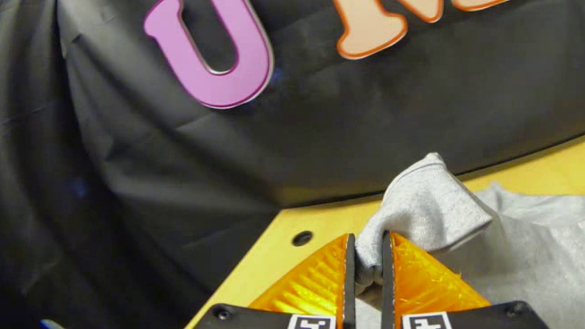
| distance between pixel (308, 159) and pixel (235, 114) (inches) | 7.0 |
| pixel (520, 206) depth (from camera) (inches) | 13.6 |
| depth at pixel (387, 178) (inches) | 21.8 |
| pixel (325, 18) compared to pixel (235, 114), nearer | pixel (325, 18) |
